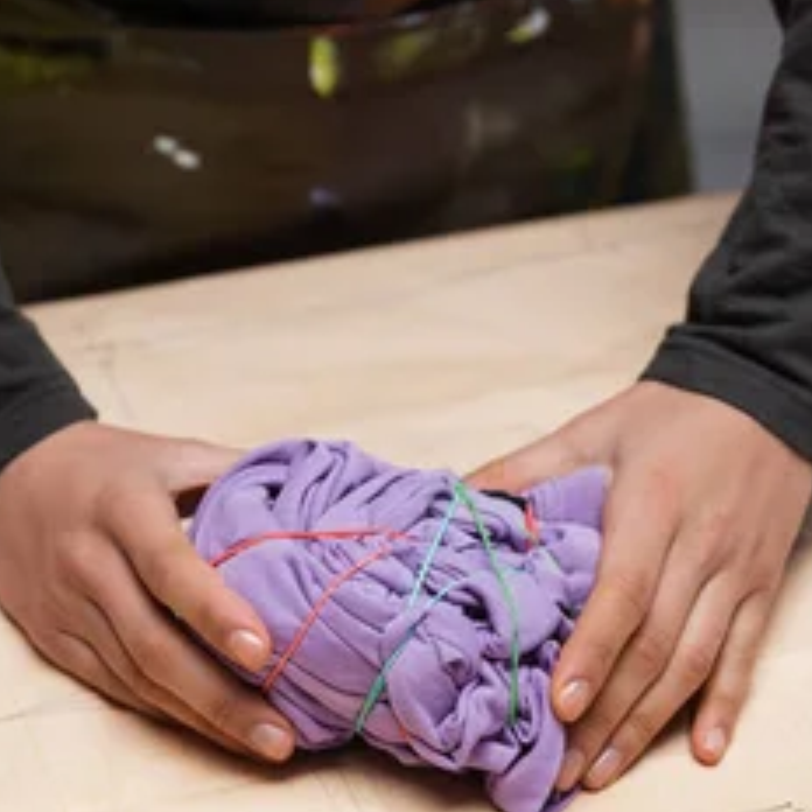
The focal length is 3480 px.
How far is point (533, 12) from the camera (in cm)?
187.7
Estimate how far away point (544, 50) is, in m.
1.894
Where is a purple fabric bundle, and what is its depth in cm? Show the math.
Pixel: (411, 607)
Opposite edges: (222, 481), (561, 726)
Apparent size = √((561 - 222)² + (726 - 481)²) = 418 px
Actual size ≈ 17.9 cm
Distance from the camera = focal length · actual size / apparent size = 3480 · 17.9 / 418 = 149.0 cm
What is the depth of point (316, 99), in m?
1.848
